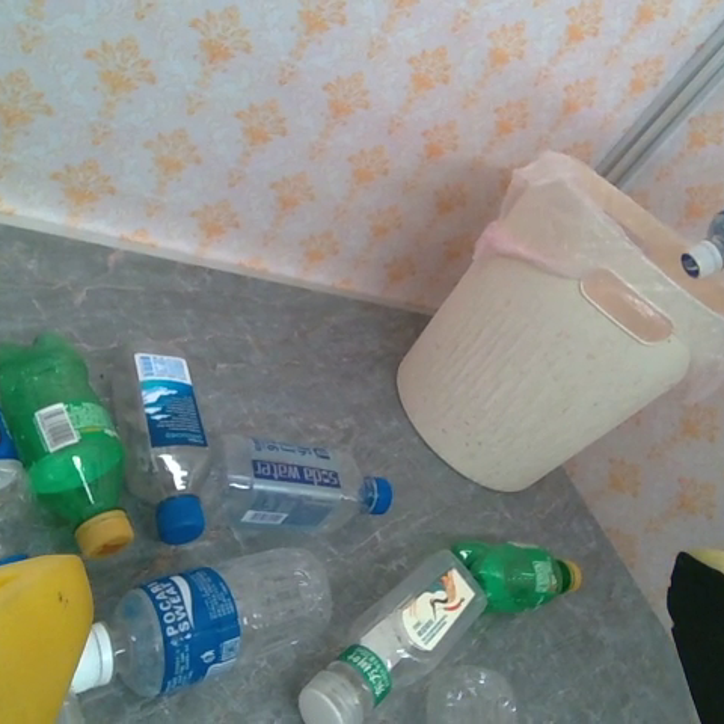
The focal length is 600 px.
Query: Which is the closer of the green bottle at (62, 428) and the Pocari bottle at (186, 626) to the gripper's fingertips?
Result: The Pocari bottle
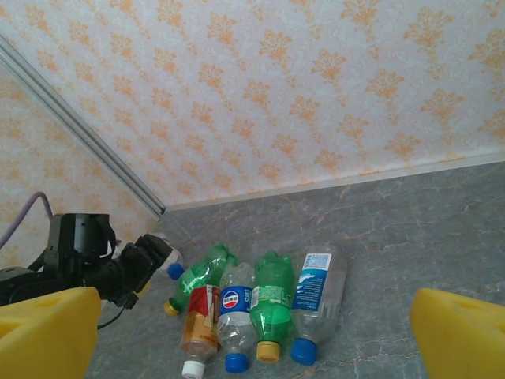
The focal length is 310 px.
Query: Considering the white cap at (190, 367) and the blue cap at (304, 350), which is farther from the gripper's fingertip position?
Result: The white cap
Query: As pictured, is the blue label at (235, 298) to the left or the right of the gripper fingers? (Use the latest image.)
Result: Left
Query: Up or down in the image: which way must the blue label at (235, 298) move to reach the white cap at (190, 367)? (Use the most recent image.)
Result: Down
